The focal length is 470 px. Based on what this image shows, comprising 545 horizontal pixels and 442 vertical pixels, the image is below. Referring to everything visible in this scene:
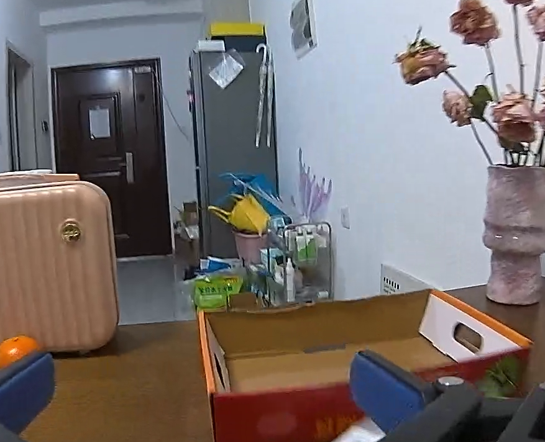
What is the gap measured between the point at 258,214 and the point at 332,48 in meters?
1.133

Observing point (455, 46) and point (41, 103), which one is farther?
point (41, 103)

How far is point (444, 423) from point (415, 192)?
1.505m

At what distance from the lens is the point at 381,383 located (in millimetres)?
117

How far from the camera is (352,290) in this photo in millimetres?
2091

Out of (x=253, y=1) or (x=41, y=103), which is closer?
(x=253, y=1)

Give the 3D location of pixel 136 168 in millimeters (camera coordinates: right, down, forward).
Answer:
(-1411, -557, 4696)

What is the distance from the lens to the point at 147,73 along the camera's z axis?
460.7 cm

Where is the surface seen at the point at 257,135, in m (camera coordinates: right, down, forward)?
(-0.097, -0.601, 3.222)

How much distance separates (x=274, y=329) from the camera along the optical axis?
59.3 centimetres

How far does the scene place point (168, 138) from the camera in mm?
4739

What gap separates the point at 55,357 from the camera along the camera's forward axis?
1.905 feet

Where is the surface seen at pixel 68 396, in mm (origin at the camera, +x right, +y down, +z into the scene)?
(-232, 205, 473)

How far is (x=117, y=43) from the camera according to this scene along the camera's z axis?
446.9 cm

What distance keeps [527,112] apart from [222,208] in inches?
103.93

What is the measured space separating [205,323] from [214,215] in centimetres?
271.5

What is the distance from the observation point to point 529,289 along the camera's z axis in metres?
0.728

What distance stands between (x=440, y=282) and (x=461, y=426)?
55.18 inches

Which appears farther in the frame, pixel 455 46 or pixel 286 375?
pixel 455 46

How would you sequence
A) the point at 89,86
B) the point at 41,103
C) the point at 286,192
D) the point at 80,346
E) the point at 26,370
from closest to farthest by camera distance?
1. the point at 26,370
2. the point at 80,346
3. the point at 286,192
4. the point at 41,103
5. the point at 89,86

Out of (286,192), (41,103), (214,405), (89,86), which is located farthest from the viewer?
(89,86)

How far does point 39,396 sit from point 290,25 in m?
2.724

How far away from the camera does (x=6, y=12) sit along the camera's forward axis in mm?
2961
